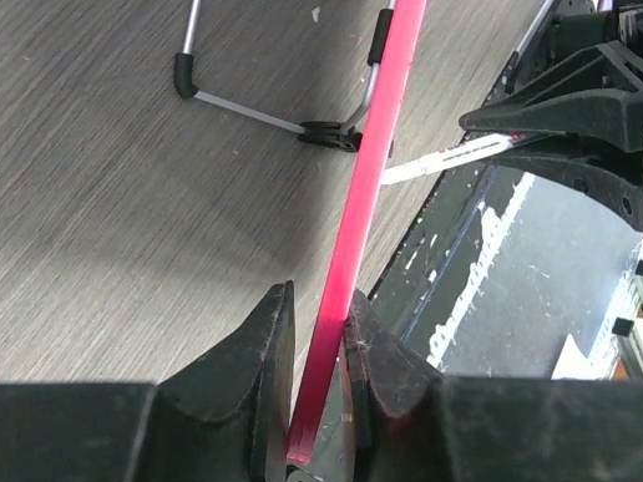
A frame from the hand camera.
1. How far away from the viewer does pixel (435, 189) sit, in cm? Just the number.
49.3
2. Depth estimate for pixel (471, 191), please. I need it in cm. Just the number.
53.1
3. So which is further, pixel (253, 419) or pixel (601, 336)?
pixel (601, 336)
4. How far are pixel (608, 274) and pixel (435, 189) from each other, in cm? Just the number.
45.8
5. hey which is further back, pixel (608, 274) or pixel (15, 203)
pixel (608, 274)
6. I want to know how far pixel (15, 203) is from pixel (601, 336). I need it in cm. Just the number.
81.3
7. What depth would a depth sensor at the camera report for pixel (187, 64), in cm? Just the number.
30.8
